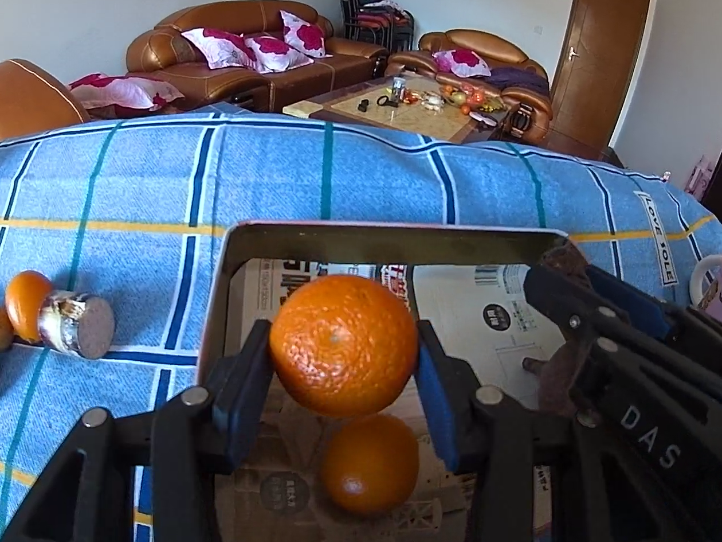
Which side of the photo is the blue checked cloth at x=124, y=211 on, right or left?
Left

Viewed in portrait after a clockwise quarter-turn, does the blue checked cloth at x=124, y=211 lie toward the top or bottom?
Top

